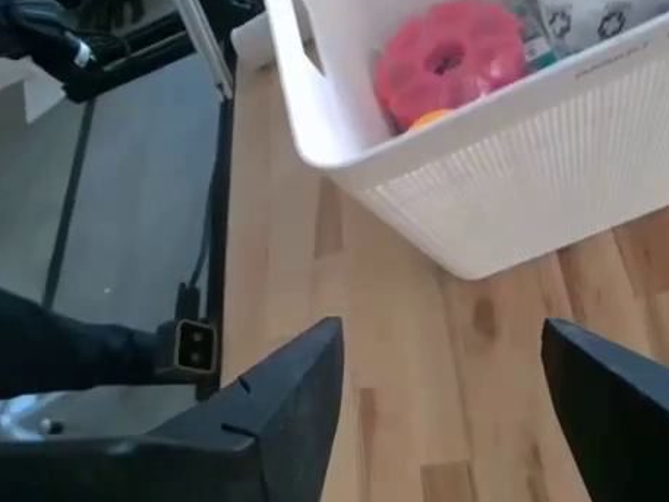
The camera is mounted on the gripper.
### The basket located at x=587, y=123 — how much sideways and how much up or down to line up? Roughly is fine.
Right 0.07 meters, then up 0.04 meters

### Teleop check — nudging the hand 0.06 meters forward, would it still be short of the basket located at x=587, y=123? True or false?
True

